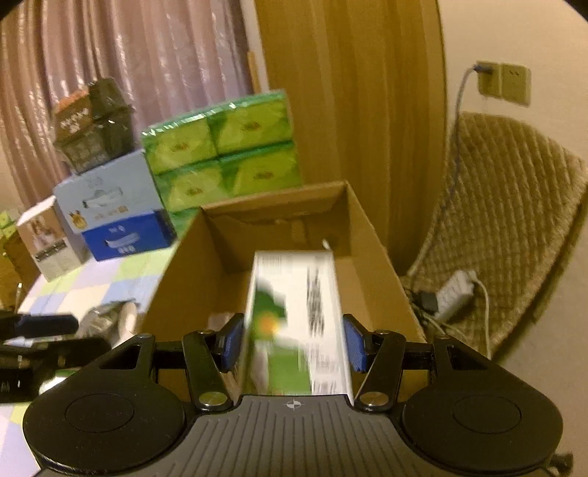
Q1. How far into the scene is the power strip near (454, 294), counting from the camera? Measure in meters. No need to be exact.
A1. It's 0.59 m away.

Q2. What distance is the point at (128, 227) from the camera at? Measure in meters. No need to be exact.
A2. About 0.52 m from the camera.

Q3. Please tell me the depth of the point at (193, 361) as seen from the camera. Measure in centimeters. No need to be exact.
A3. Around 7 cm.

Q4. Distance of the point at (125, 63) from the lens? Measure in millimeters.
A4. It's 1001 mm away.

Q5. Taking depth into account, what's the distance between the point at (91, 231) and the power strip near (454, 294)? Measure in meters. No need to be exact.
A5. Roughly 0.88 m in a straight line.

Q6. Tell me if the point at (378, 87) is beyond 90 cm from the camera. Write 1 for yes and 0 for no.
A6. 0

